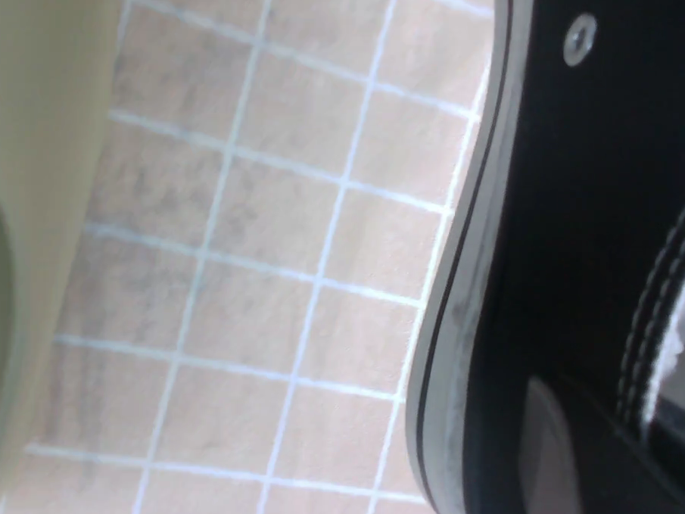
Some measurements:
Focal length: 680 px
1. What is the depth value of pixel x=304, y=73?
approx. 264 mm
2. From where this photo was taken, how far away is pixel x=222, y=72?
approx. 253 mm
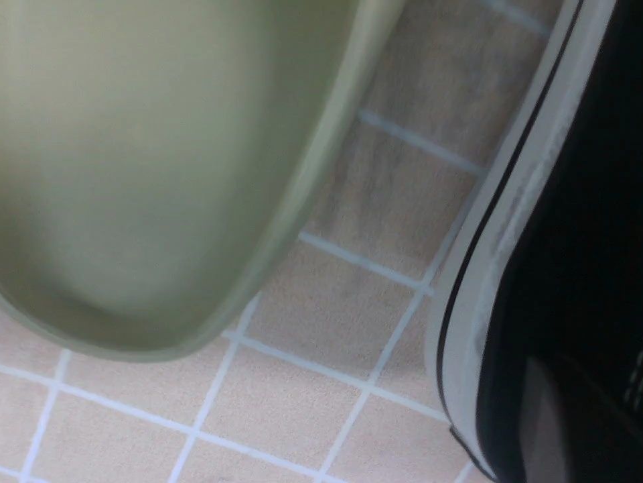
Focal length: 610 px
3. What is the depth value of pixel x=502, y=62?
approx. 172 mm
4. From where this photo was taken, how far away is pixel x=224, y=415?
approx. 208 mm
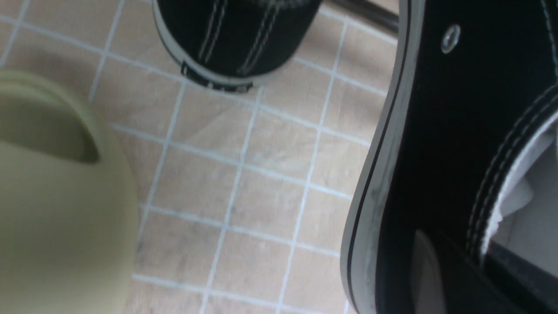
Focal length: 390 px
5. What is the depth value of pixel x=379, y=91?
approx. 293 mm
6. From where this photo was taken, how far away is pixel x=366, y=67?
approx. 292 mm
